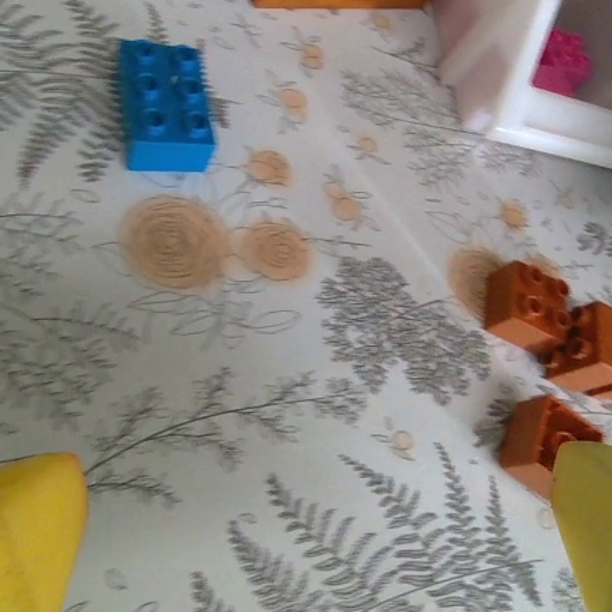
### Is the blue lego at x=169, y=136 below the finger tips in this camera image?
No

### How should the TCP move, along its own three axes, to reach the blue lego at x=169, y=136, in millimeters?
Left 53 millimetres; up 29 millimetres; forward 135 millimetres

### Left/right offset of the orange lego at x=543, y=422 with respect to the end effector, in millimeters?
Right 91 millimetres

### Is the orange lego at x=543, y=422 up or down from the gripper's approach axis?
Down

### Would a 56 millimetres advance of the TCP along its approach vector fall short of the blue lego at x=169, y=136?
Yes

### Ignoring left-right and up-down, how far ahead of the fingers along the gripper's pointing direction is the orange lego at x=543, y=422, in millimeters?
99 millimetres

